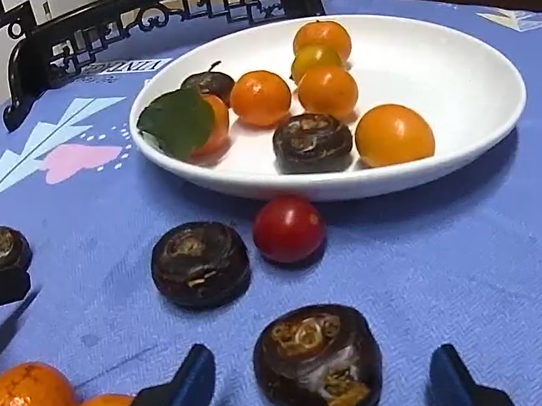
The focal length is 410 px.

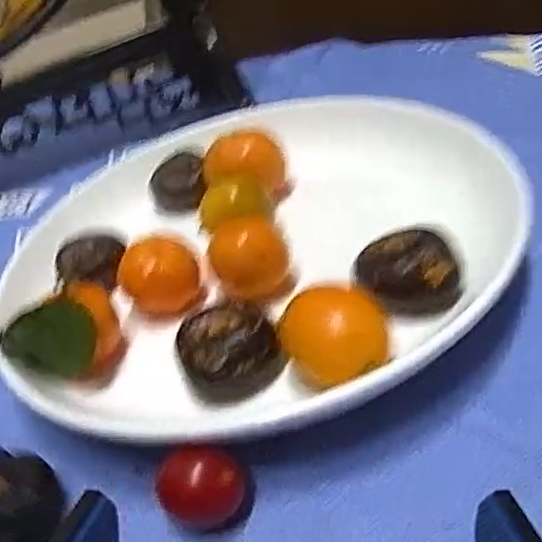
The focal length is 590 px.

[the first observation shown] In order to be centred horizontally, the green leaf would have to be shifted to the right.
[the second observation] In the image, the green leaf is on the left.
